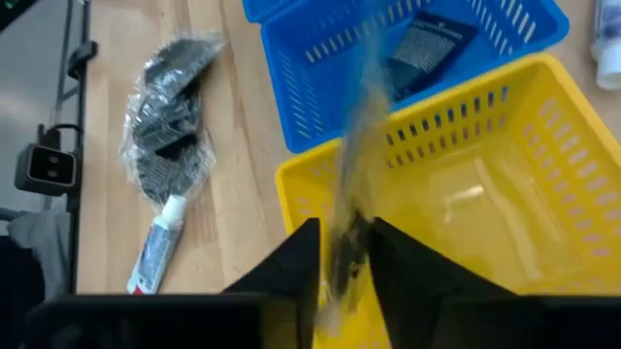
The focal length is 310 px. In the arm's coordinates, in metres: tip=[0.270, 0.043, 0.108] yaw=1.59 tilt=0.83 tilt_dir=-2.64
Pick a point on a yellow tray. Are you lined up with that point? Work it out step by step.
Yellow tray: at (499, 187)
Going straight down, the gripper lands at: (403, 257)
Gap right in the image ≈ 0.060 m
Gap up in the image ≈ 0.038 m
Image right, in the arm's axes = (cos(yaw), sin(yaw)) = (cos(1.59), sin(1.59)) = (-0.019, 1.000)
Image up, in the arm's axes = (-sin(yaw), cos(yaw)) = (-1.000, -0.019)
Move = gap right * image right + gap up * image up = 0.060 * (-0.019, 1.000) + 0.038 * (-1.000, -0.019) = (-0.039, 0.059) m
Target = tip + move = (0.270, 0.043) + (-0.039, 0.059) = (0.231, 0.102) m
Distance to move = sqrt((-0.039)^2 + 0.059^2) = 0.071 m
Lined up (within 0.02 m)? 0.071 >= 0.02, so no
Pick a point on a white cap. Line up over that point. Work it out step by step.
White cap: at (173, 211)
Going straight down, the gripper lands at: (403, 257)
Gap right in the image ≈ -0.186 m
Gap up in the image ≈ 0.044 m
Image right, in the arm's axes = (cos(yaw), sin(yaw)) = (cos(1.59), sin(1.59)) = (-0.019, 1.000)
Image up, in the arm's axes = (-sin(yaw), cos(yaw)) = (-1.000, -0.019)
Move = gap right * image right + gap up * image up = -0.186 * (-0.019, 1.000) + 0.044 * (-1.000, -0.019) = (-0.040, -0.187) m
Target = tip + move = (0.270, 0.043) + (-0.040, -0.187) = (0.230, -0.144) m
Distance to move = sqrt((-0.040)^2 + (-0.187)^2) = 0.191 m
Lined up before the move (within 0.02 m)? 0.191 >= 0.02, so no
